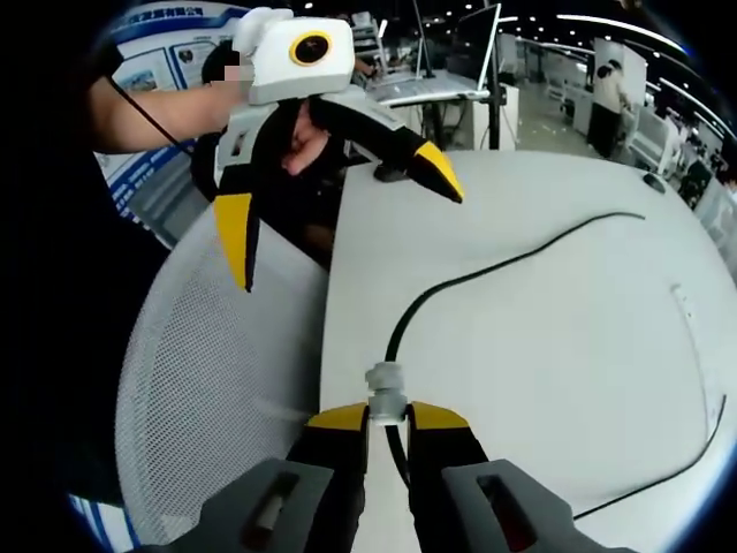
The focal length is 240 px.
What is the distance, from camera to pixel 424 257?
0.314 meters

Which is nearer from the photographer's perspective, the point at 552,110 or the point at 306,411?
the point at 306,411

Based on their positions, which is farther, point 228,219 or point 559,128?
point 559,128

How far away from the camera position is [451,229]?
0.336 m

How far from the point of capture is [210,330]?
215mm

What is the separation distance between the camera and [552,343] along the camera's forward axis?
0.209 m

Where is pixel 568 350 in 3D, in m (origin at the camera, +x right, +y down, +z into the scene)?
(0.205, 0.070, 0.199)

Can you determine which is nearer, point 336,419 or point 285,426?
point 336,419

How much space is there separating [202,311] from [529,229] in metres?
0.442

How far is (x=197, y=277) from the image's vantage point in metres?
0.217

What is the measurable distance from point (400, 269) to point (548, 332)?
0.198 meters

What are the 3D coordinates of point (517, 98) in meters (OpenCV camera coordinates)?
(0.998, -1.351, 1.150)

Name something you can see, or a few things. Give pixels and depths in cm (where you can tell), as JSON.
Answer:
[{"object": "black cable", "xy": [441, 286]}, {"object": "white cable gland", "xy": [386, 391]}, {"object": "white table", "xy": [553, 381], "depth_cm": 18.6}]

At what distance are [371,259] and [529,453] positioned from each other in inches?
11.75

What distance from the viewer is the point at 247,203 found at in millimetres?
105

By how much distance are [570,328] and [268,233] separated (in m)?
0.397

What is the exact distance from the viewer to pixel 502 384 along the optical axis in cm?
20.1

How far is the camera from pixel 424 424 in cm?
8.2
